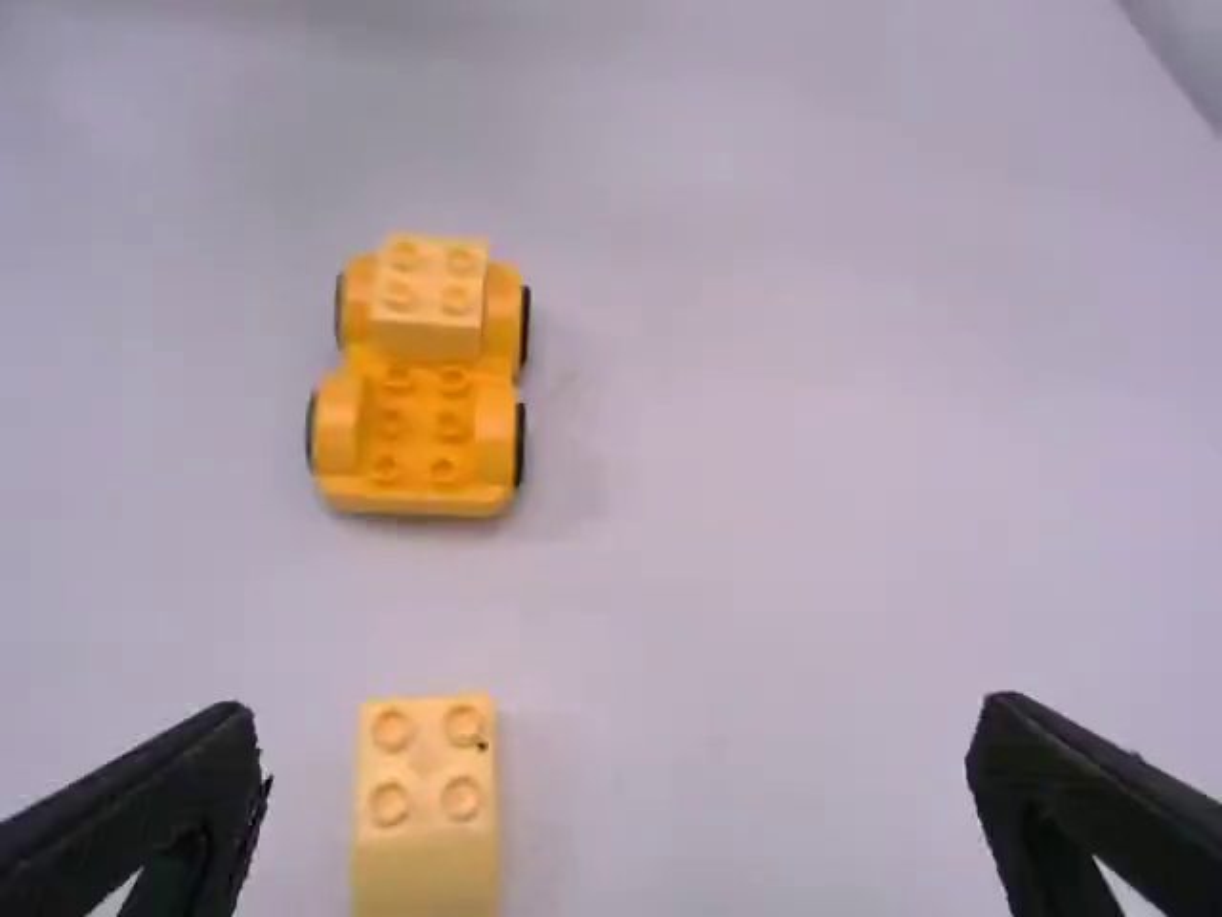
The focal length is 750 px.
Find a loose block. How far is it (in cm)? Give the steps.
Location: (426, 803)
Opposite edges: (354, 805), (499, 805)
Size in the image = 499 − 354 = 145 px
Real size ≈ 3.2 cm
Depth = focal length × real size / size in the image = 750 × 3.2 / 145 = 16.6 cm
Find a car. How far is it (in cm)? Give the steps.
Location: (422, 381)
Opposite edges: (412, 517), (426, 238)
Size in the image = √((426 − 412)² + (517 − 238)²) = 279 px
Real size ≈ 8.7 cm
Depth = focal length × real size / size in the image = 750 × 8.7 / 279 = 23.4 cm
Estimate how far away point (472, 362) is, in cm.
23.2
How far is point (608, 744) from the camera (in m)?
0.202
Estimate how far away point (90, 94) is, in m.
0.303
